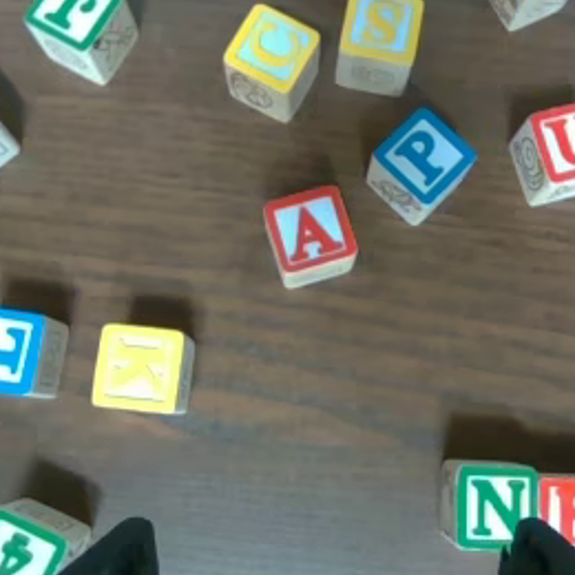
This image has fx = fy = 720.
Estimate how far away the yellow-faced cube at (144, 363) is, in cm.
26.0
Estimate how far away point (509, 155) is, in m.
0.311
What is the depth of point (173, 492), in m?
0.284
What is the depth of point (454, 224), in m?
0.306
